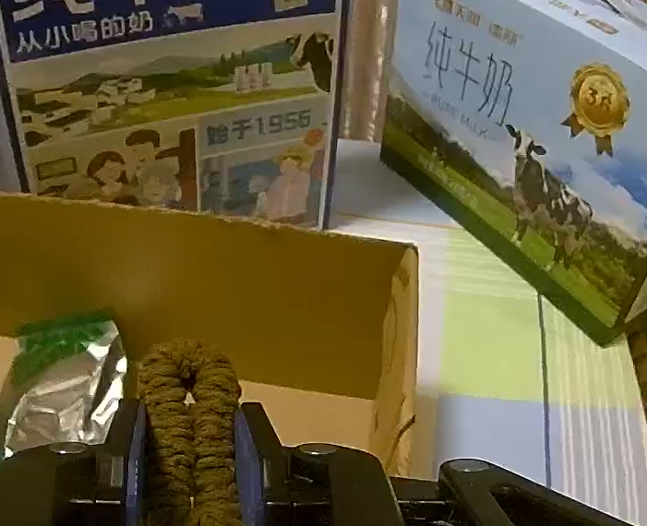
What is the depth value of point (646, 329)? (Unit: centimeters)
65.3 cm
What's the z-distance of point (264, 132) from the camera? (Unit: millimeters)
465 mm
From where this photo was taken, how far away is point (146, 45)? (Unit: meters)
0.385 m
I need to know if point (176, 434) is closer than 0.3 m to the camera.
yes
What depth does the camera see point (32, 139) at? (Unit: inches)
15.3 in
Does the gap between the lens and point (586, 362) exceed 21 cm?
yes
